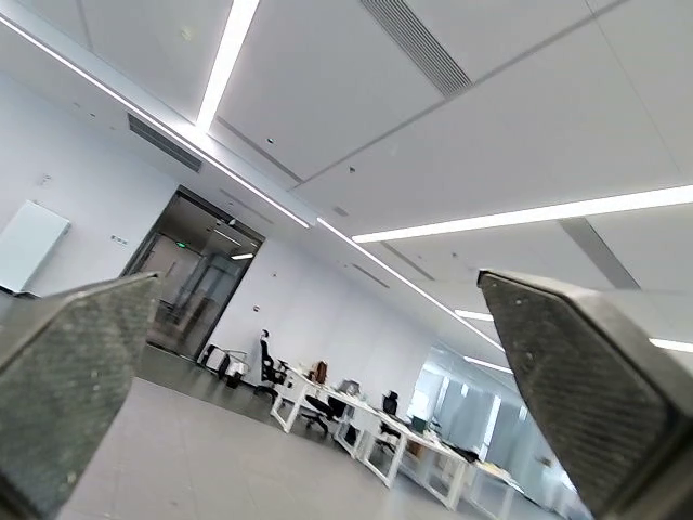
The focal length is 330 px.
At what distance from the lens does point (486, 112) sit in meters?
1.815

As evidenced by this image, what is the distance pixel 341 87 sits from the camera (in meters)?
2.058

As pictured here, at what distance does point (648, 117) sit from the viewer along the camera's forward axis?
1.497 metres

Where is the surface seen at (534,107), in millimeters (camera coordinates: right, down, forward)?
(981, -845, 1685)

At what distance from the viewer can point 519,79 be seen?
5.215ft

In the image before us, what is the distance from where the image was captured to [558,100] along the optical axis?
1.603 meters

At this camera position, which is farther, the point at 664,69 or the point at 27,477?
the point at 664,69

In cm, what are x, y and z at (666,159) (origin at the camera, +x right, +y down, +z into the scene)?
(163.1, -56.9, 163.6)

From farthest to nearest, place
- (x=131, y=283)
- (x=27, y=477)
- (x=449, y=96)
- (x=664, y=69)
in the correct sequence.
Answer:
(x=449, y=96) → (x=664, y=69) → (x=131, y=283) → (x=27, y=477)

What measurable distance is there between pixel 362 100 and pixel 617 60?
1279mm

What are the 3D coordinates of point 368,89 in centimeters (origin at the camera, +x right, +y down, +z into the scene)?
(15.5, -111.4, 199.7)

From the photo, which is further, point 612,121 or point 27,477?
point 612,121

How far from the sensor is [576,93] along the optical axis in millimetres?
1543

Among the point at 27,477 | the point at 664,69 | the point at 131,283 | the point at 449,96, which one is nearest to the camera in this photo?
the point at 27,477

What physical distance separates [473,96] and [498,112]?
0.163 meters

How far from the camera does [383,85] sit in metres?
1.931

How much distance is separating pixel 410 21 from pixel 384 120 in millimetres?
642

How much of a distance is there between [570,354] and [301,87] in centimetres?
248.3

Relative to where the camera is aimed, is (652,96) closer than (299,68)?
Yes

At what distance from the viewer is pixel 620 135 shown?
5.350ft

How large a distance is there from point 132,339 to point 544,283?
9.1 centimetres

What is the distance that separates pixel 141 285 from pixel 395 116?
7.490 ft

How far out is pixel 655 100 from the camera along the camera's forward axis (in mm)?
1421
